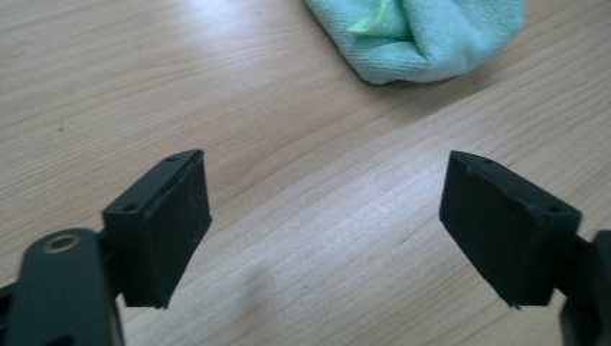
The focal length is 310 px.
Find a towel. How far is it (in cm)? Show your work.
Pixel: (405, 39)
Edge pixels: (335, 41), (509, 41)
Apparent size = 509 − 335 = 174 px
True size ≈ 10.2 cm
Depth = focal length × true size / apparent size = 310 × 10.2 / 174 = 18.2 cm
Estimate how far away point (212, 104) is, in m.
0.192
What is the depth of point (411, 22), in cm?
17.3
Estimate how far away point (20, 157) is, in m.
0.175
